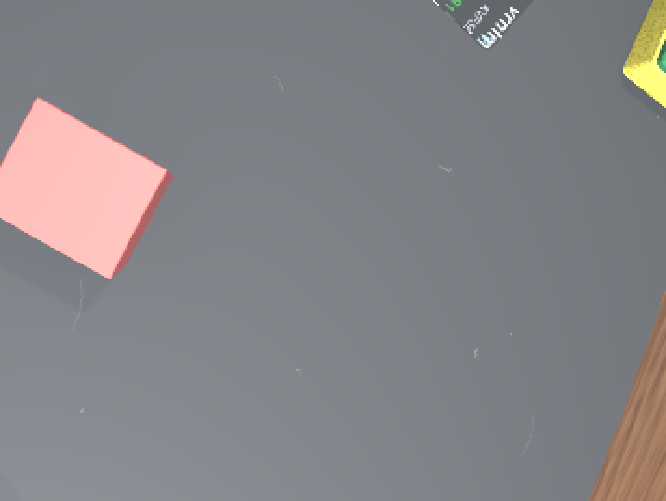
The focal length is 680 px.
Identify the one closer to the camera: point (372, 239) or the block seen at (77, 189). The block seen at (77, 189)
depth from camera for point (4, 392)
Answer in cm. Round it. 24 cm
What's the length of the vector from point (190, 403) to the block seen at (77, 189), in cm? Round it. 10 cm
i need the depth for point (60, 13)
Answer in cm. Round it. 24 cm
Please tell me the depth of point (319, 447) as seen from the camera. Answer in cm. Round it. 27 cm
